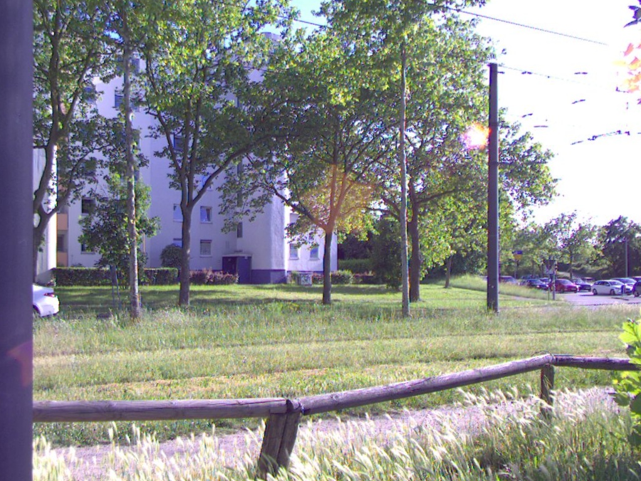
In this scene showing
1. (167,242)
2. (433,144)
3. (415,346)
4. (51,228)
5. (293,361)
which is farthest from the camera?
(167,242)

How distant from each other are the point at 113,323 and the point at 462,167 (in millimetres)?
21882

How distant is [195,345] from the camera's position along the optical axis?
35.0 ft

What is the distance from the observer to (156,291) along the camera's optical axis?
106 ft

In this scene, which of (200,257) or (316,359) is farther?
(200,257)

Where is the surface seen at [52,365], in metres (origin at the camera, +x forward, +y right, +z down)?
(7.55, -3.46, 1.56)

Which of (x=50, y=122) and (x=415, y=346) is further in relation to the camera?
(x=50, y=122)

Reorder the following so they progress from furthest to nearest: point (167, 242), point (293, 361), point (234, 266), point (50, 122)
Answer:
point (234, 266) → point (167, 242) → point (50, 122) → point (293, 361)

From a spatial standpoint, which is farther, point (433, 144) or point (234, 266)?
point (234, 266)

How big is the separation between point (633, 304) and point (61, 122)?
2123 centimetres

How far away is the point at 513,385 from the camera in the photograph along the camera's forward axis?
8.06 meters

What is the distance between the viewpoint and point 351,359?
9.60m

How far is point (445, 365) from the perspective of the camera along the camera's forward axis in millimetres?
9170

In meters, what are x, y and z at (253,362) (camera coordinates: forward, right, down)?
(8.81, -0.97, 1.70)

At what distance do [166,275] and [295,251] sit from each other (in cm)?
1802

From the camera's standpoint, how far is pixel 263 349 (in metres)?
9.59

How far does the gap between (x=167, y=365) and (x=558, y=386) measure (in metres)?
4.99

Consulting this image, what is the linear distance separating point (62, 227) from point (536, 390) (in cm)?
4230

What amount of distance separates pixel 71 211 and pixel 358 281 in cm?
2324

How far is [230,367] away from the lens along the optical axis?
28.0 ft

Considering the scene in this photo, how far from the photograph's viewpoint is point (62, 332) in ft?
35.6

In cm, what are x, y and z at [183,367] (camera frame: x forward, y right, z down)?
(811, -186, 165)

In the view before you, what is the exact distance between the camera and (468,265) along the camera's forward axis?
233ft
